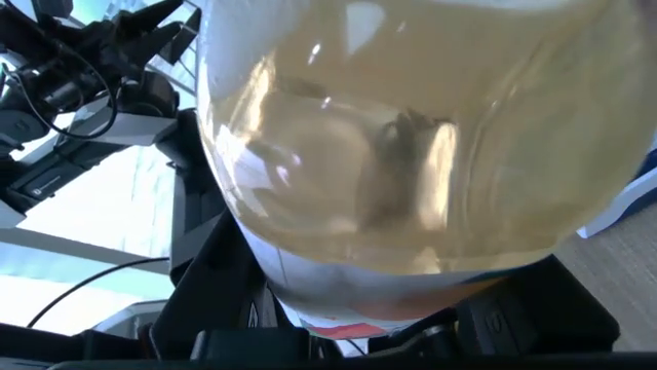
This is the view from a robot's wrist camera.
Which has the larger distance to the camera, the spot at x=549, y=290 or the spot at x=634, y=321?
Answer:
the spot at x=634, y=321
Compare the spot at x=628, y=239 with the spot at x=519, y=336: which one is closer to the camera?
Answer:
the spot at x=519, y=336
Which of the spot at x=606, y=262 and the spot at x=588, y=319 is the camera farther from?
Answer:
the spot at x=606, y=262
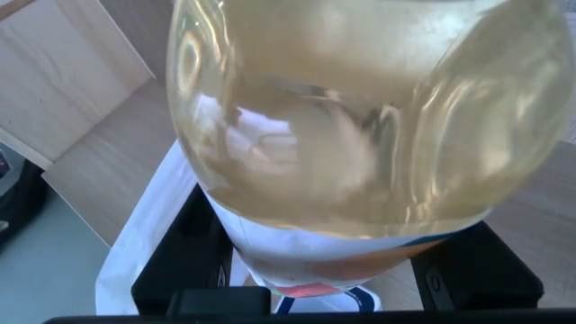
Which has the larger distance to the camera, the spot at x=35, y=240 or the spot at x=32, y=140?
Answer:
the spot at x=35, y=240
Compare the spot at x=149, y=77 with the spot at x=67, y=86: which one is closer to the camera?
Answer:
the spot at x=67, y=86
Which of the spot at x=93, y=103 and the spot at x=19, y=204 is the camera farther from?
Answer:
the spot at x=19, y=204
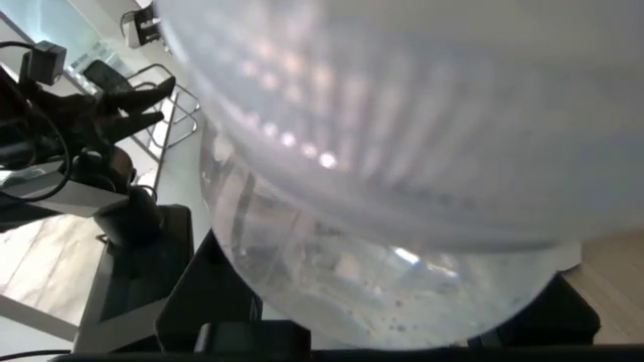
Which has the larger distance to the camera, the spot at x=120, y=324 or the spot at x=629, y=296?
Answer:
the spot at x=120, y=324
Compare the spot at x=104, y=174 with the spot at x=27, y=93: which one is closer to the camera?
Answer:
the spot at x=27, y=93
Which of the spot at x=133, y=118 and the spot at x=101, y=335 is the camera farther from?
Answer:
the spot at x=133, y=118
